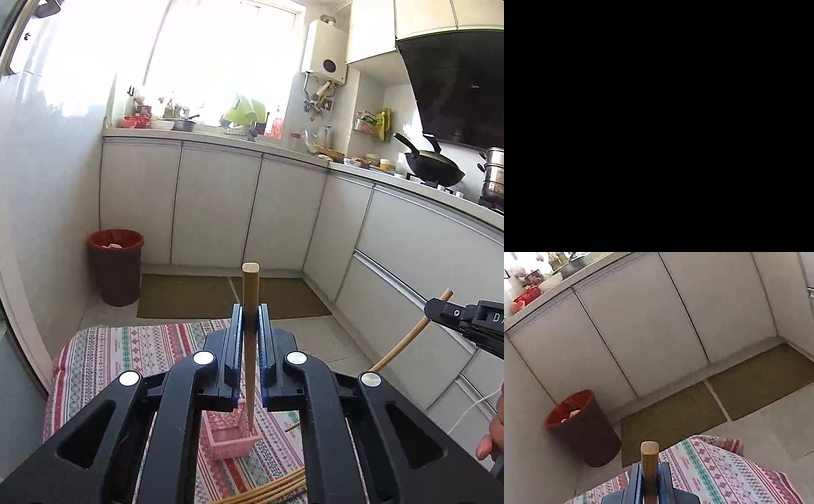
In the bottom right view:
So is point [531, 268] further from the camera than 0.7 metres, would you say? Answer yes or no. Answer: yes
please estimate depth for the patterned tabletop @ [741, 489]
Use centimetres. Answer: 47.8 centimetres
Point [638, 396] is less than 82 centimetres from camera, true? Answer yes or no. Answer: no
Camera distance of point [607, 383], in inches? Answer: 51.5 inches
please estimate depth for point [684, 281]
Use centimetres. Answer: 113.1 centimetres
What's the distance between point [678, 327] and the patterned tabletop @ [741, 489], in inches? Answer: 34.5 inches
